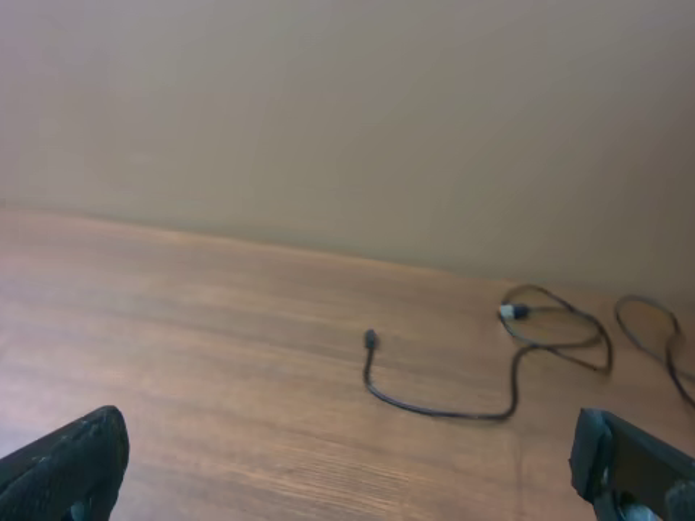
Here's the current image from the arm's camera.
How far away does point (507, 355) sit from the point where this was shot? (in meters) The depth is 0.457 m.
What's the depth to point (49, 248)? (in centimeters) About 62.1 cm.
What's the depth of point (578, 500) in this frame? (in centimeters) The camera is 30.9 cm from point (578, 500).
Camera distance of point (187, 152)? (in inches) I'd estimate 26.1 in.
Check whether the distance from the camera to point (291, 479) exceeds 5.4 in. yes
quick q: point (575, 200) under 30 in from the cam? yes
